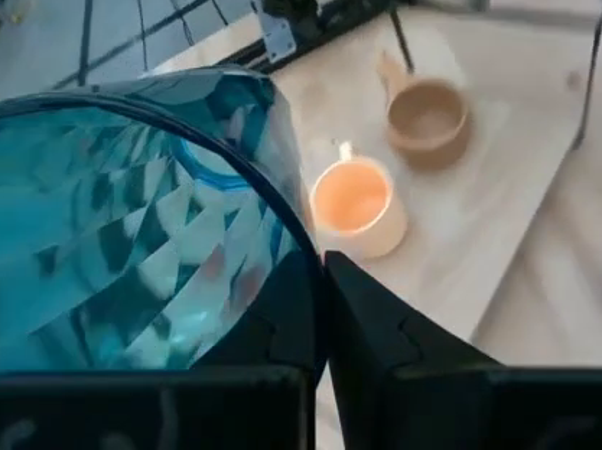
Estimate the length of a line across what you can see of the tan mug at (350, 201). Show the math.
Actual span ≈ 11.0 cm
Endpoints: (318, 180), (402, 236)
Apparent span = √((402 − 318)² + (236 − 180)²) = 101 px
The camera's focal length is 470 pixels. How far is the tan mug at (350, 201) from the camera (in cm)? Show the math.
Depth = focal length × actual span ÷ apparent span = 470 × 11.0 ÷ 101 = 51.2 cm
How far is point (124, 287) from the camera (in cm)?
16.2
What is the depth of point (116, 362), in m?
0.15
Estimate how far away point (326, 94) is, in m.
0.74
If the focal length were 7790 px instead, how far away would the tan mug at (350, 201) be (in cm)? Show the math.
Depth = focal length × actual span ÷ apparent span = 7790 × 11.0 ÷ 101 = 848.4 cm
